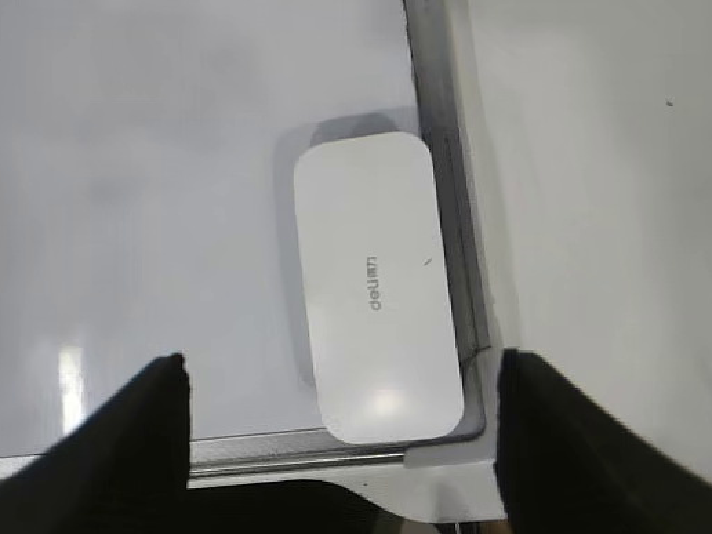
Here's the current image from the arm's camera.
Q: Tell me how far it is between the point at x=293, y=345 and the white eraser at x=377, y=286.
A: 0.064 metres
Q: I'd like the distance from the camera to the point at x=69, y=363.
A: 0.343 metres
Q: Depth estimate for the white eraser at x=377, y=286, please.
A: 0.284 metres
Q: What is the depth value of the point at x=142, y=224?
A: 0.341 metres
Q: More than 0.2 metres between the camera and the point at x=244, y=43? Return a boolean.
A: true
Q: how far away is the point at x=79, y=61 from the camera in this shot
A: 0.350 metres
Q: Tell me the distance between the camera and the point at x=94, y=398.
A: 0.340 metres
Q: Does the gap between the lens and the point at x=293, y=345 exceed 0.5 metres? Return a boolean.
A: false
